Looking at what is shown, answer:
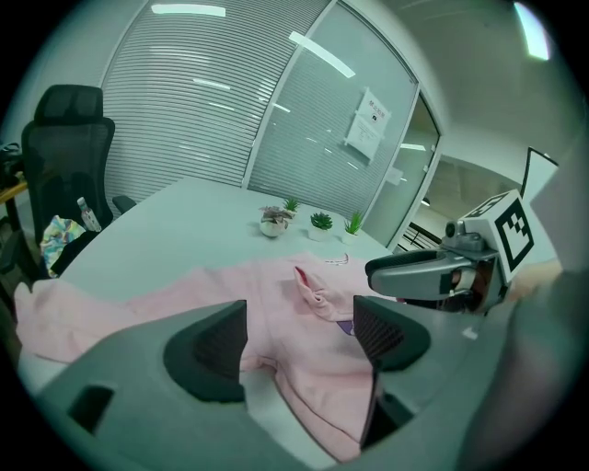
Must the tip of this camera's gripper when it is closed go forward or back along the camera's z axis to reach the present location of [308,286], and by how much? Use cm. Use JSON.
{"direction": "forward", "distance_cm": 8.0}

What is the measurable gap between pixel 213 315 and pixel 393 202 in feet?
7.020

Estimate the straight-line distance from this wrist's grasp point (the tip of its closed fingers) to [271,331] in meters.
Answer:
0.082

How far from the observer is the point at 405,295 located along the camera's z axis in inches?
4.04

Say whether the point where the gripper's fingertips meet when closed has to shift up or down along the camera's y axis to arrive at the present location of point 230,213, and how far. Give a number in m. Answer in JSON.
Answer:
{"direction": "up", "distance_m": 0.110}

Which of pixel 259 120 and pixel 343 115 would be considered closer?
pixel 259 120

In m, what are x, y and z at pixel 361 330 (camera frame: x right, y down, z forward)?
(0.038, 0.060, 0.070)

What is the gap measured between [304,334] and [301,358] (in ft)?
0.115

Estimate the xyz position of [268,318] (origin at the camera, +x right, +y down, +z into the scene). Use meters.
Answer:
(-0.038, 0.109, 0.156)

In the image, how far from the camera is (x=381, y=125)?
2.752 ft

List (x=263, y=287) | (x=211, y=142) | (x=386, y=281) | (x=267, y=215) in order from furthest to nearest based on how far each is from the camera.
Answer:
(x=211, y=142) → (x=267, y=215) → (x=263, y=287) → (x=386, y=281)

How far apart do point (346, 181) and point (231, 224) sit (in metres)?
0.946

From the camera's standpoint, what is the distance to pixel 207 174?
64.9 cm

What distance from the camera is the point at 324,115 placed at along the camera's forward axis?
0.705 metres

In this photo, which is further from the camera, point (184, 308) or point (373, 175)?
point (373, 175)

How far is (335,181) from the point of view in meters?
0.978

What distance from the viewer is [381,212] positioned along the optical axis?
1745mm

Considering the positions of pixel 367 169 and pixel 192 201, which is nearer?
pixel 192 201

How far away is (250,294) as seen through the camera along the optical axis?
177 millimetres

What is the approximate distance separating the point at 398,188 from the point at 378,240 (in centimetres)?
79.1

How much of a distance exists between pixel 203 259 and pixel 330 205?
1.000 meters

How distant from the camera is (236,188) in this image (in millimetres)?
680

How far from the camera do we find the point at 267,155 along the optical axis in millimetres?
729

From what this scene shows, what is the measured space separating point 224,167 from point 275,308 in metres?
0.776

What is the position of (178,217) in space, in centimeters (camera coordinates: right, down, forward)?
(-28.6, -3.6, 26.8)

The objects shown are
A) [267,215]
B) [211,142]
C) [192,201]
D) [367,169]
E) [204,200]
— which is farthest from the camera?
[367,169]

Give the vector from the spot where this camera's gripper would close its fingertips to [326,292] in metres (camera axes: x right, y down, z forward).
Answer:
(0.032, 0.033, 0.077)
